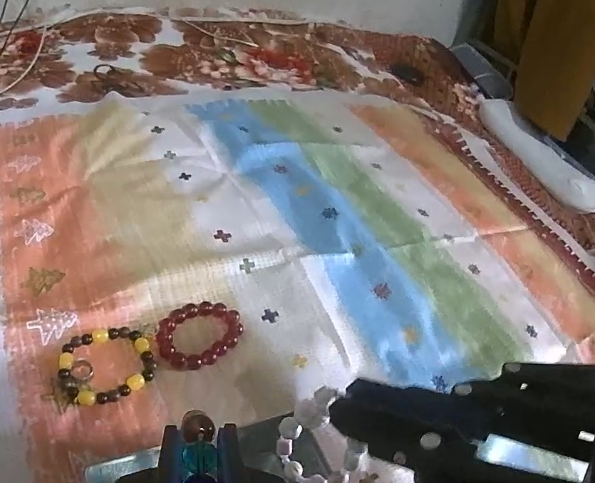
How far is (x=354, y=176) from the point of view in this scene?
25.55 inches

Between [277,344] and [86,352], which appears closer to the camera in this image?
[86,352]

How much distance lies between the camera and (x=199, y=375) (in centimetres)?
33.2

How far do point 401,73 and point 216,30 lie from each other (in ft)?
1.563

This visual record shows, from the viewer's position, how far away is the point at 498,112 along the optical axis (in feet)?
3.454

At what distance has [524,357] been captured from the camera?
1.520 feet

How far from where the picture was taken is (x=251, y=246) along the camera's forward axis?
460mm

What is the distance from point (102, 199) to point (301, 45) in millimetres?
708

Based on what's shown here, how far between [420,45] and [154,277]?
1092mm

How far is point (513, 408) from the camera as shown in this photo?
0.456 ft

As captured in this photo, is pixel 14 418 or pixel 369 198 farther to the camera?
pixel 369 198

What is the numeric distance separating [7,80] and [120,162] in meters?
0.360

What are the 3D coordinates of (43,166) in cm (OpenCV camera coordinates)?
(-30.5, -10.7, 47.3)

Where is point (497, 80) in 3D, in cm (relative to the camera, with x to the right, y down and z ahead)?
(62.0, -50.6, 117.1)

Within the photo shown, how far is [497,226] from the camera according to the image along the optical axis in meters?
0.700

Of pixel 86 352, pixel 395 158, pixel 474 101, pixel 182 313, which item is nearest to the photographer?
pixel 86 352

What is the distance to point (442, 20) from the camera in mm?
1254
